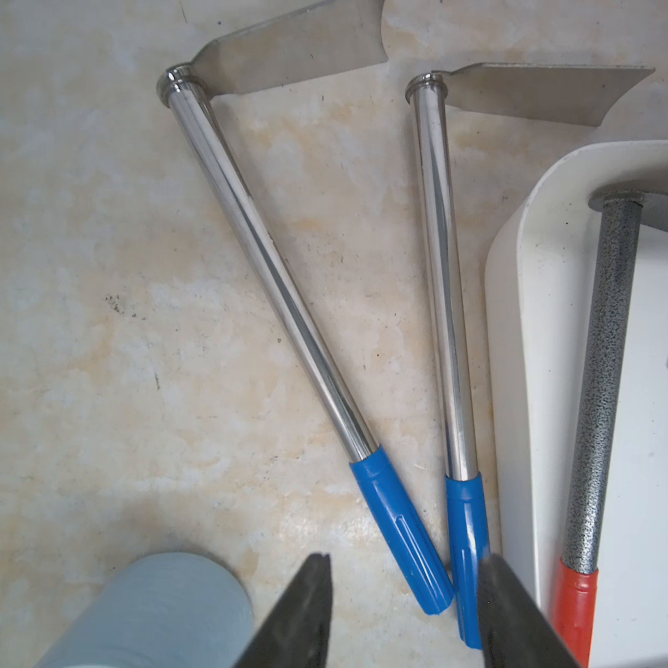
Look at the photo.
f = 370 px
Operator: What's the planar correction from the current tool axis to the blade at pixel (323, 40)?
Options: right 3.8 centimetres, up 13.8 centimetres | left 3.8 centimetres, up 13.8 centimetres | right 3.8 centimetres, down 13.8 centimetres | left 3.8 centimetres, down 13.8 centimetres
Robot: left 3.8 centimetres, up 13.8 centimetres
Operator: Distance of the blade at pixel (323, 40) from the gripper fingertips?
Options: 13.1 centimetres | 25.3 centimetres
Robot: 25.3 centimetres
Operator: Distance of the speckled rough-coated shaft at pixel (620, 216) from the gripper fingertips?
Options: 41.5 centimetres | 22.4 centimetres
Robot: 22.4 centimetres
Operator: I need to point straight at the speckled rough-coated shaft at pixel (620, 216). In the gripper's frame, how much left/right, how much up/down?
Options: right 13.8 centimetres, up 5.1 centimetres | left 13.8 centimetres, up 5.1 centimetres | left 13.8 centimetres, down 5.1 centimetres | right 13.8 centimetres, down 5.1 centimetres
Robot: right 13.8 centimetres, up 5.1 centimetres
